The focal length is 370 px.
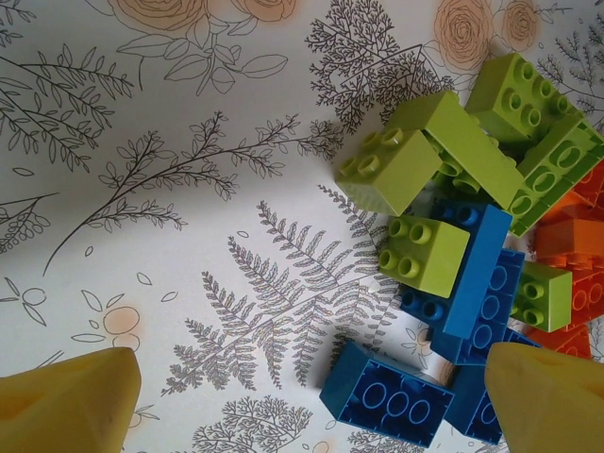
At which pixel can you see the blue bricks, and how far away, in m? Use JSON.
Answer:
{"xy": [472, 283], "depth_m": 0.171}

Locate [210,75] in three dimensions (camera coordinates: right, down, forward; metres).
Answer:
(-0.037, -0.059, 0.143)

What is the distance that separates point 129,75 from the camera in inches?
5.20

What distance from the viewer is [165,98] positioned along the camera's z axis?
13.8 centimetres

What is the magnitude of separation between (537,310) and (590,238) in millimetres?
49

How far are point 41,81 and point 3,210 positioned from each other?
46 mm

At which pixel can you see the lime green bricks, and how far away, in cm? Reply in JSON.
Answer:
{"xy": [444, 156], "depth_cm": 16.6}

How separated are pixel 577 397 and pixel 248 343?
0.127 metres

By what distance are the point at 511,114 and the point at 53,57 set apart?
0.650 feet

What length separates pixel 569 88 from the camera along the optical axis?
0.739 feet

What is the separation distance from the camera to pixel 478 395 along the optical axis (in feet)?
0.658

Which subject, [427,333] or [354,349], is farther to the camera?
[427,333]

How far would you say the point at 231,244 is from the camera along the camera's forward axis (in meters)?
0.156

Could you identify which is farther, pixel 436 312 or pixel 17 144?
pixel 436 312

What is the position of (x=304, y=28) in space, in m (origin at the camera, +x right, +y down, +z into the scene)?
(0.000, -0.084, 0.155)

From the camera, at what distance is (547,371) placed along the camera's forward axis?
0.073 m

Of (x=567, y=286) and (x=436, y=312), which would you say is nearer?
(x=436, y=312)

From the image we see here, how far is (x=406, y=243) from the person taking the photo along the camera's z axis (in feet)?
0.566

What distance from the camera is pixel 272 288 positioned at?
0.166 m
